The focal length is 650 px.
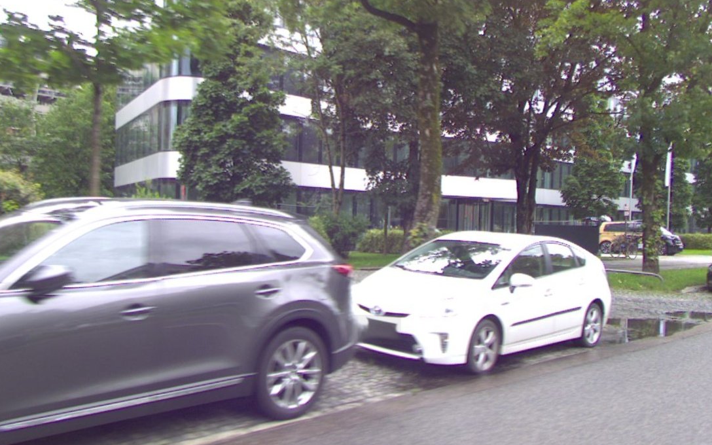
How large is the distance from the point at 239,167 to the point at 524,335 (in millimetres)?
17342

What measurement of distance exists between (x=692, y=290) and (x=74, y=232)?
17.2 m

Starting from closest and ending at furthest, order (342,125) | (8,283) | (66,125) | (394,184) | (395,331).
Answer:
(8,283) < (395,331) < (342,125) < (394,184) < (66,125)

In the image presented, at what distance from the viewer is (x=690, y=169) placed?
5588cm

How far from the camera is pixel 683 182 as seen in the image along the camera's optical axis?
2198 inches

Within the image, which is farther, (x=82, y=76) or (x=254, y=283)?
(x=82, y=76)

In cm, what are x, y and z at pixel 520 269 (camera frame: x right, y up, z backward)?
(194, -55, -804)

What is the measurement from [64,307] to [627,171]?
48.7m

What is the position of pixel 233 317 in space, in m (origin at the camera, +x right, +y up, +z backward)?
(-0.91, -0.68, -4.76)

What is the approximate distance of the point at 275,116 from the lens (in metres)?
27.1

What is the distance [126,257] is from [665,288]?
16046 millimetres

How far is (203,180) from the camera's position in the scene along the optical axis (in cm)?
2388

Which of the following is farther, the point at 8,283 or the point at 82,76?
the point at 82,76

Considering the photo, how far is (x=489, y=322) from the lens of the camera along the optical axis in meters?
7.36

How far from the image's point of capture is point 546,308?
8.26m

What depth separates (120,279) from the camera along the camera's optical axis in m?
4.22

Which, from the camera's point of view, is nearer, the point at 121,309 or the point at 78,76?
the point at 121,309

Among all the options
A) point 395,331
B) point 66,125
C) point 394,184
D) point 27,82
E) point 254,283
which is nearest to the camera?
point 254,283

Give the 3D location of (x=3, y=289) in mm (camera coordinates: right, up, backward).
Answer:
(-2064, -376, -3596)

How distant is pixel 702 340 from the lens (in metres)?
9.93

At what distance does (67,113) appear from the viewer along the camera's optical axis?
4262 cm

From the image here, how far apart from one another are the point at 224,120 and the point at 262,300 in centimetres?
2013

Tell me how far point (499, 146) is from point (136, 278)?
2753 cm
